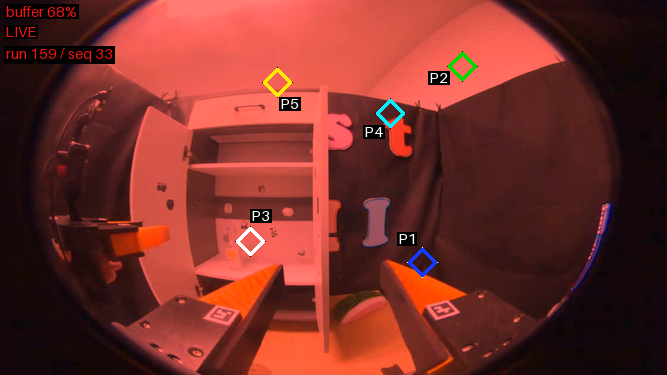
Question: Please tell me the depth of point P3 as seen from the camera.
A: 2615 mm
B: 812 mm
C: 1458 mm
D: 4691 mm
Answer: B: 812 mm

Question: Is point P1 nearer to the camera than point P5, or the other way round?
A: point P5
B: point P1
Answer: B: point P1

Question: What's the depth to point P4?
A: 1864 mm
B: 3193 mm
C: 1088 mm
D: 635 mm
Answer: C: 1088 mm

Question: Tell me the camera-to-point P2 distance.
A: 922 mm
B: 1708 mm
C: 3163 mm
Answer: A: 922 mm

